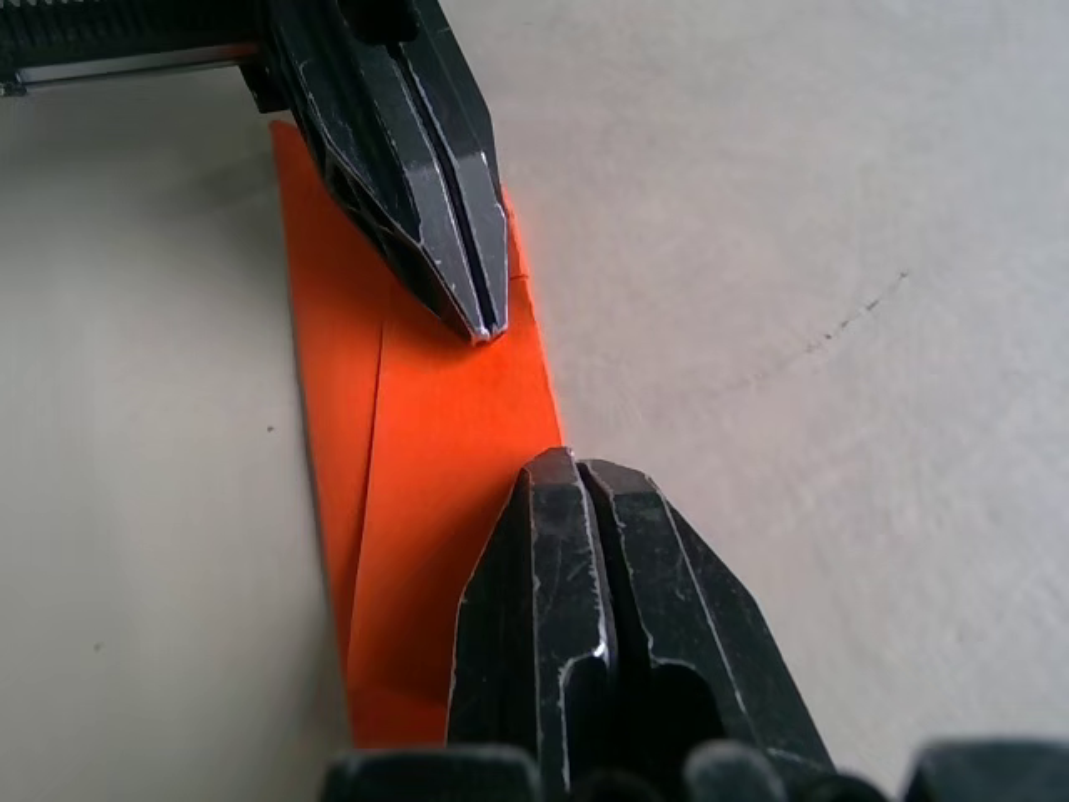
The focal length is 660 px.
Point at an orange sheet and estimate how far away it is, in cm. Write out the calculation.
Pixel: (425, 421)
Endpoints: (308, 439), (554, 406)
Apparent size = sqrt((554 - 308)^2 + (439 - 406)^2) = 248 px
Real size: about 4.2 cm
Distance from the camera = focal length * real size / apparent size = 660 * 4.2 / 248 = 11.2 cm
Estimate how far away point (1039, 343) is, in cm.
11.1
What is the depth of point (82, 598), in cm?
9.7
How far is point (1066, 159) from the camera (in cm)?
13.3
